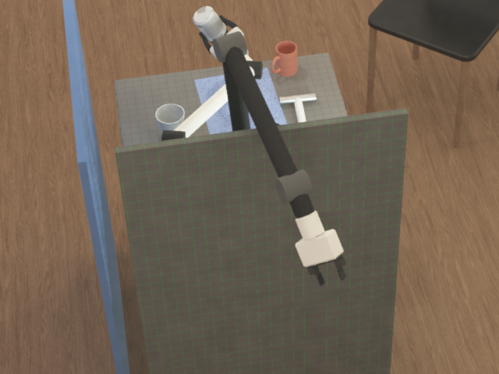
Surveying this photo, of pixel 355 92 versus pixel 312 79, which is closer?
pixel 312 79

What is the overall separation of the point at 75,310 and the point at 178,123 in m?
0.983

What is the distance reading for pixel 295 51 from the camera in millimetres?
4013

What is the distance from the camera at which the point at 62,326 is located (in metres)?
4.435

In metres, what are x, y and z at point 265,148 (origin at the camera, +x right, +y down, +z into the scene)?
(0.037, -0.090, 3.032)

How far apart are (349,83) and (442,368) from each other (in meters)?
1.435

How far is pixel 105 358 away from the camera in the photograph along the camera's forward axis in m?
4.336

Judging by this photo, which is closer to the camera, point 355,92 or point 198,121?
point 198,121

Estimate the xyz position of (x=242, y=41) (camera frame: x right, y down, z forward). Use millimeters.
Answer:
(-18, -353, 3150)

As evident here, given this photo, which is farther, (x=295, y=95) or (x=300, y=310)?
(x=295, y=95)

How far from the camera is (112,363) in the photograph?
4319 millimetres

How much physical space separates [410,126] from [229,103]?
1934 mm

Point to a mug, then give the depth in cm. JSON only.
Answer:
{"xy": [285, 59], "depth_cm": 401.6}

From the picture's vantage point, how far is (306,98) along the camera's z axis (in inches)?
155.80

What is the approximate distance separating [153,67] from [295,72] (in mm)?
1406

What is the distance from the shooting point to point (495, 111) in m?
5.107

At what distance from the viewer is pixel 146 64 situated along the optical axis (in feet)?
17.652

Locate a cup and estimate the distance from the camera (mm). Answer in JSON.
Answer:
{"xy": [169, 117], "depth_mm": 3895}

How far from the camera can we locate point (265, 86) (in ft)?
13.238
